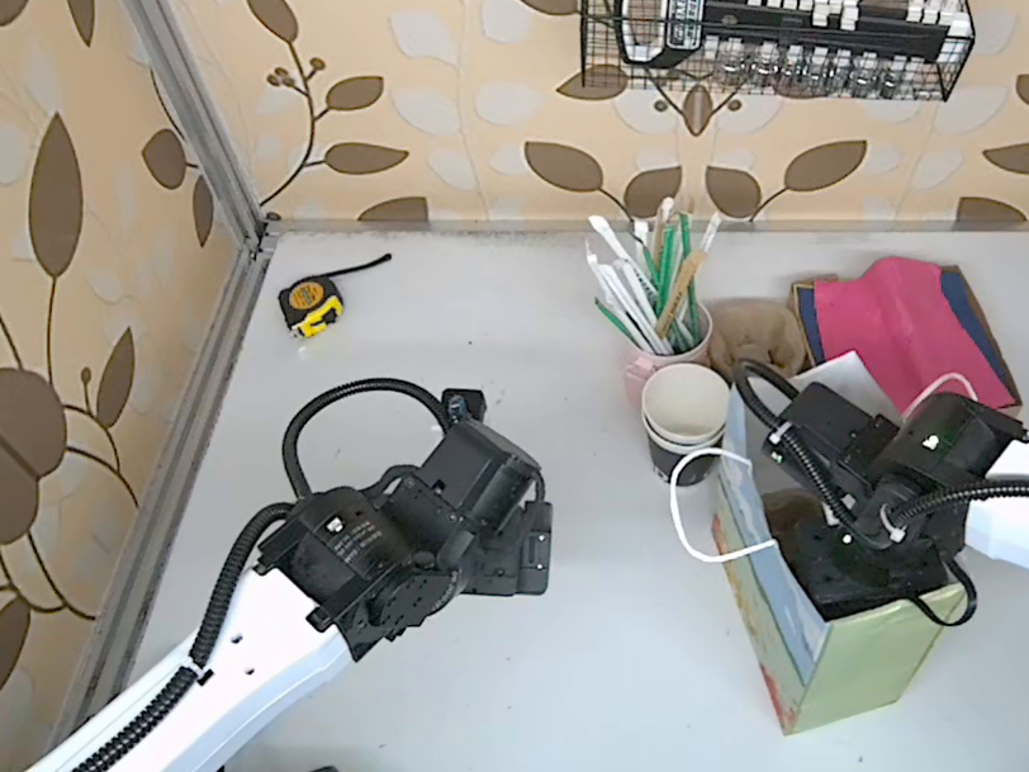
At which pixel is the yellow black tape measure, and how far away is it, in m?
(312, 306), 1.110 m
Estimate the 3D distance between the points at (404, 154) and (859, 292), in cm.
58.8
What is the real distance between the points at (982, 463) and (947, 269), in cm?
60.9
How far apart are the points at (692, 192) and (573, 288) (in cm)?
36.2
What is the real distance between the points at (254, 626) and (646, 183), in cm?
83.5
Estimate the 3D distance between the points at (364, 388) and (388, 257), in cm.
53.2
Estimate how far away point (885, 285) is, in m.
1.06
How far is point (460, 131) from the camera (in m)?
1.15
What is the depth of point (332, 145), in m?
1.18
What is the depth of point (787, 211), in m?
1.24
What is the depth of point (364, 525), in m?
0.51
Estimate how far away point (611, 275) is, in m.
0.90
